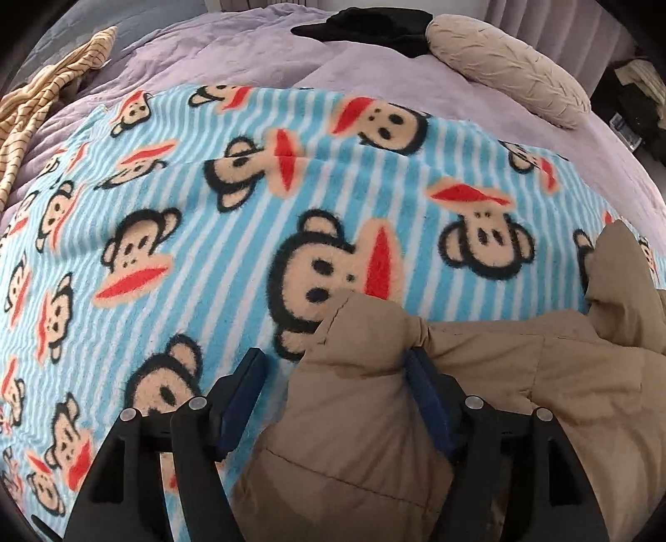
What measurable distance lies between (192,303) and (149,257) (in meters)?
0.051

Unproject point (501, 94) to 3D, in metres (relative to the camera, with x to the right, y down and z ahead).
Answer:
(0.257, -0.294, 0.251)

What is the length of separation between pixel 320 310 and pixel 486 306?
0.091 meters

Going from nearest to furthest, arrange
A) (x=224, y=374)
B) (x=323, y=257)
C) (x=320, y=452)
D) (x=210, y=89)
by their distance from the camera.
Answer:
(x=320, y=452) < (x=224, y=374) < (x=323, y=257) < (x=210, y=89)

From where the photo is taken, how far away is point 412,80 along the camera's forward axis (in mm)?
241

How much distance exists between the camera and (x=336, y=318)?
4.52 inches

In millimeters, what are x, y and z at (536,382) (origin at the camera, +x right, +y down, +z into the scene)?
(105, 50, 96)

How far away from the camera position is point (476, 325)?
0.116 m

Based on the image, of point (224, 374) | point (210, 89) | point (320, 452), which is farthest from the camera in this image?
point (210, 89)

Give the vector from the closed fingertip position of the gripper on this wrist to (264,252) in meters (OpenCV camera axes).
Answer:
(-0.037, -0.052, 0.002)

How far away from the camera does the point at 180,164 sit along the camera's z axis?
0.484ft

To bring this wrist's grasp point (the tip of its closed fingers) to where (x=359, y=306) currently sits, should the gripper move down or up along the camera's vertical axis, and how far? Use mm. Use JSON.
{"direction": "up", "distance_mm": 25}

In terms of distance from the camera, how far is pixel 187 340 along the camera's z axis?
0.377 ft

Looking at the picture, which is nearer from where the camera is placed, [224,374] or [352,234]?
[224,374]

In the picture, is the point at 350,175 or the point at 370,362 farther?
the point at 350,175

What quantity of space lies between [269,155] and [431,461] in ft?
0.639

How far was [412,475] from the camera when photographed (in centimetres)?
8.3

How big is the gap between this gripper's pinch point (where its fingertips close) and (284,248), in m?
0.061

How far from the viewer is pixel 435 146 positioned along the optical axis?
0.161 metres

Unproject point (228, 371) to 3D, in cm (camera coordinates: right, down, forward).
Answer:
(-5.1, 4.1, 11.1)

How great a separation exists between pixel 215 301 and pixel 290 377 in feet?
0.180

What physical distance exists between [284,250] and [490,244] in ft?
0.400

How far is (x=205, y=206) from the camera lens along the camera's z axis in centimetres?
14.4

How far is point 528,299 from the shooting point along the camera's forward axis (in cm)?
12.5

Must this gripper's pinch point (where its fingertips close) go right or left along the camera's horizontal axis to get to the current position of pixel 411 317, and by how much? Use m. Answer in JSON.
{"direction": "right", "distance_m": 0.036}

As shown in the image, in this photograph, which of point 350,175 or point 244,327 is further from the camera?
point 350,175

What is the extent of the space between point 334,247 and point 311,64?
0.304m
